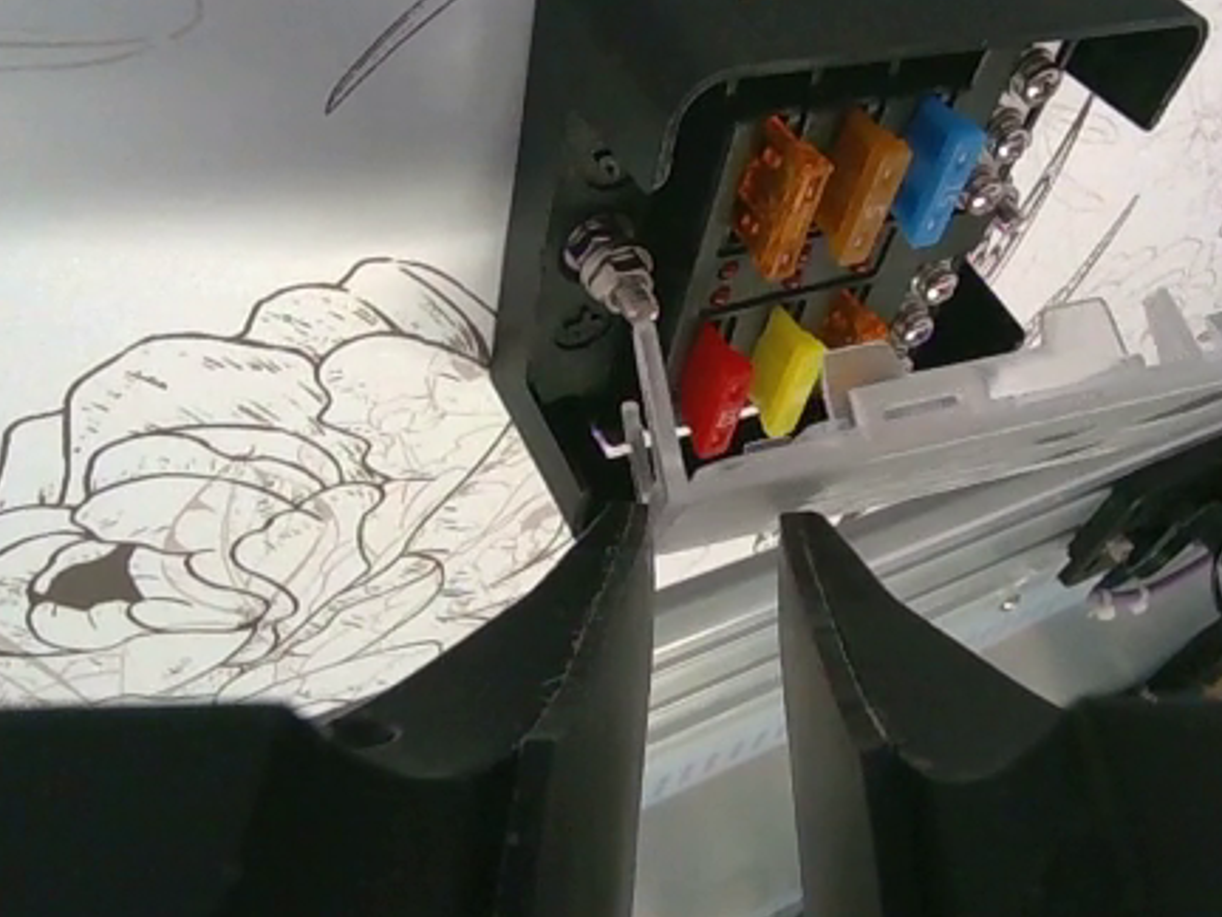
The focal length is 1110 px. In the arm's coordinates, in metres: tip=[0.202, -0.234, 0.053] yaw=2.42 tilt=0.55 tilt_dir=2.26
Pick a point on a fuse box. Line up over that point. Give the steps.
Fuse box: pixel (762, 171)
Where the gripper would land: (578, 368)
Offset right in the image ≈ 0.024 m
Offset up in the image ≈ 0.037 m
Image right, in the arm's axes = (cos(yaw), sin(yaw)) = (cos(2.42), sin(2.42)) = (-0.751, 0.661)
Image up, in the arm's axes = (-sin(yaw), cos(yaw)) = (-0.661, -0.751)
Move = offset right * image right + offset up * image up = 0.024 * (-0.751, 0.661) + 0.037 * (-0.661, -0.751) = (-0.042, -0.012) m
Goal = tip + move = (0.202, -0.234) + (-0.042, -0.012) = (0.160, -0.246) m
Length of the move = sqrt((-0.042)^2 + (-0.012)^2) = 0.044 m
Lined up already (within 0.02 m)? 0.044 >= 0.02, so no
